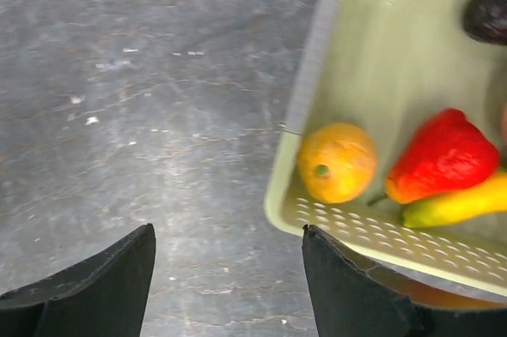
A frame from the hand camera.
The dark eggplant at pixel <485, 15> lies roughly 23 centimeters from the fingertips.
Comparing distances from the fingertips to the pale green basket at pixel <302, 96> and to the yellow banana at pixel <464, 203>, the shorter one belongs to the pale green basket.
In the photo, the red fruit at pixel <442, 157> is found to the right of the gripper.
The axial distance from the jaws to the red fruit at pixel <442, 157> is 8 centimeters.
